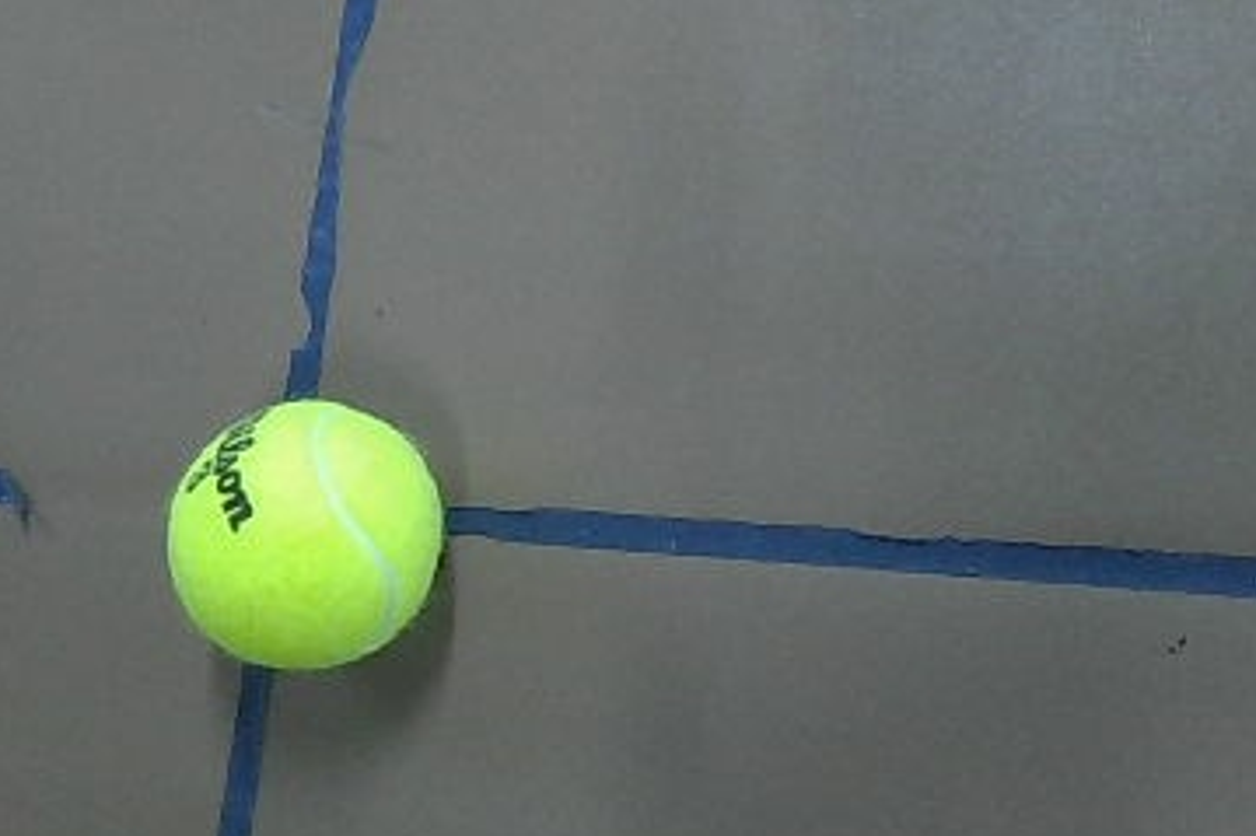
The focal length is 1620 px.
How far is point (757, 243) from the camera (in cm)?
44.3
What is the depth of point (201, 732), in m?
0.45
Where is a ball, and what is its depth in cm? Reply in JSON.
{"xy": [302, 519], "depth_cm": 38.7}
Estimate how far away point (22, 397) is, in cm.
48.3
